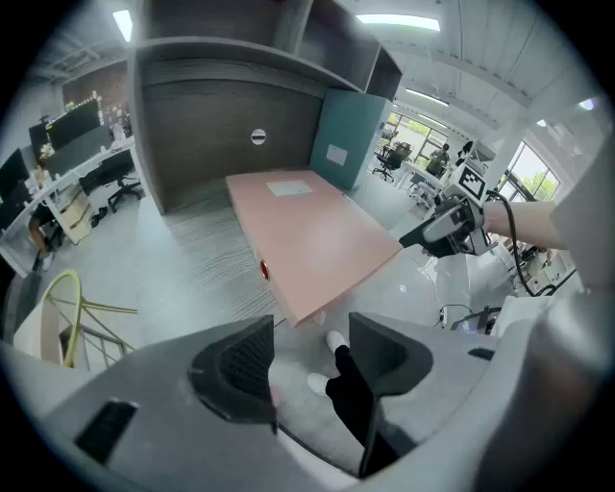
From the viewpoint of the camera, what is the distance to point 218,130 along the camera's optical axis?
301mm

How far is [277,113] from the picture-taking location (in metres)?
0.369

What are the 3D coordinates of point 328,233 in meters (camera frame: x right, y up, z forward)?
(0.032, 0.016, 0.220)

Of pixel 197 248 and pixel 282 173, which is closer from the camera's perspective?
pixel 197 248

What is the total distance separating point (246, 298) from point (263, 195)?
18.0cm

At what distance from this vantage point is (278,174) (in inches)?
12.84

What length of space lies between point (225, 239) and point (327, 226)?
7.27 inches

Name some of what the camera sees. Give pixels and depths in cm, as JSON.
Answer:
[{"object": "teal file", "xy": [351, 140], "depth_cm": 42.1}, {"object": "pink file", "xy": [308, 231], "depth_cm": 21.6}]

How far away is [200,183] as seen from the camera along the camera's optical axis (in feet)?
1.154

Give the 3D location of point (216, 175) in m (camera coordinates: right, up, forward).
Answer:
(-0.281, 0.215, 0.384)

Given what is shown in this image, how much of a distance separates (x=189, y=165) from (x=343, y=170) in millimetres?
501

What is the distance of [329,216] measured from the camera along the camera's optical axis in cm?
25.0

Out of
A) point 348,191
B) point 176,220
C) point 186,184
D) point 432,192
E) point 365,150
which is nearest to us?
point 176,220

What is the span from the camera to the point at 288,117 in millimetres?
401

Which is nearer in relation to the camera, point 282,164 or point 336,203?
point 336,203

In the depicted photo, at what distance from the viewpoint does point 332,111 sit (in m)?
0.411

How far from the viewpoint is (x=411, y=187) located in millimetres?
3063

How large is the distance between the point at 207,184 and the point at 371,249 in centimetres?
45.4
